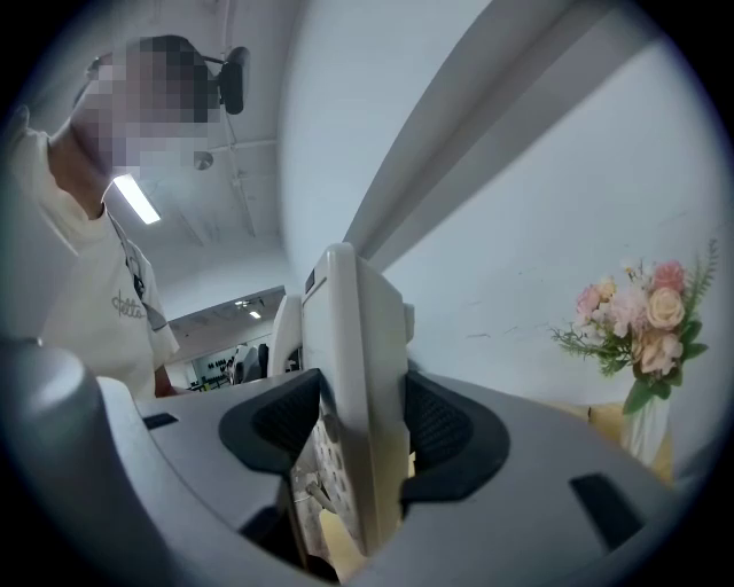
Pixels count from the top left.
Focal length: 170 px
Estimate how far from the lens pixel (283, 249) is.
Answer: Approximately 3.14 meters
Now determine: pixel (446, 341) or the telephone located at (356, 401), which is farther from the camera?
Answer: Pixel (446, 341)
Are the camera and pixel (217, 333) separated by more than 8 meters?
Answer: No
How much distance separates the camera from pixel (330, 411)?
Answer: Approximately 0.08 meters
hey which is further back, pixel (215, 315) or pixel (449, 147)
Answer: Pixel (215, 315)
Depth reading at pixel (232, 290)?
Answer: Approximately 2.57 meters
